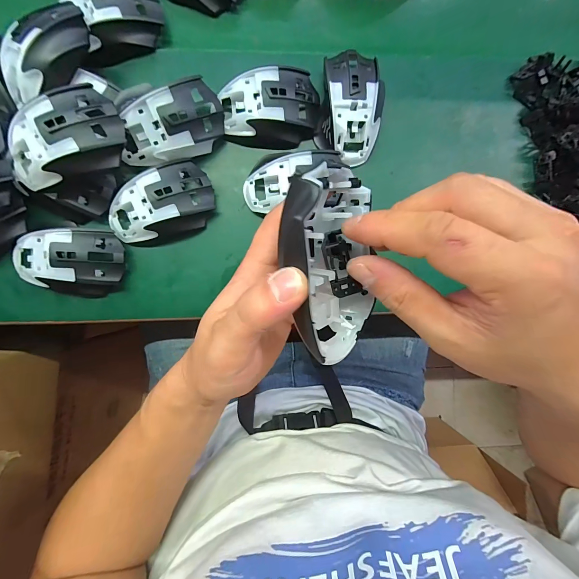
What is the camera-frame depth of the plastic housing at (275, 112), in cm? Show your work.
Edges: (218, 98), (319, 98)
True span across the line of sight: about 11.1 cm
Span in pixels = 319 - 218 = 101 px
Focal length: about 300 px
Distance = focal length * true span / span in pixels = 300 * 11.1 / 101 = 33.0 cm
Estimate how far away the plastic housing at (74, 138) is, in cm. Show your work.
Edges: (10, 156), (123, 121)
True span across the line of sight: about 10.9 cm
Span in pixels = sqrt((123 - 10)^2 + (156 - 121)^2) = 118 px
Distance = focal length * true span / span in pixels = 300 * 10.9 / 118 = 27.7 cm
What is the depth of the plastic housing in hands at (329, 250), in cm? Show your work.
Edges: (321, 160), (329, 365)
True span across the line of sight: about 11.8 cm
Span in pixels = sqrt((329 - 321)^2 + (365 - 160)^2) = 205 px
Distance = focal length * true span / span in pixels = 300 * 11.8 / 205 = 17.3 cm
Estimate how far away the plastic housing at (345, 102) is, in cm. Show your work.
Edges: (357, 52), (343, 161)
True span across the line of sight: about 11.9 cm
Span in pixels = sqrt((357 - 343)^2 + (161 - 52)^2) = 110 px
Distance = focal length * true span / span in pixels = 300 * 11.9 / 110 = 32.5 cm
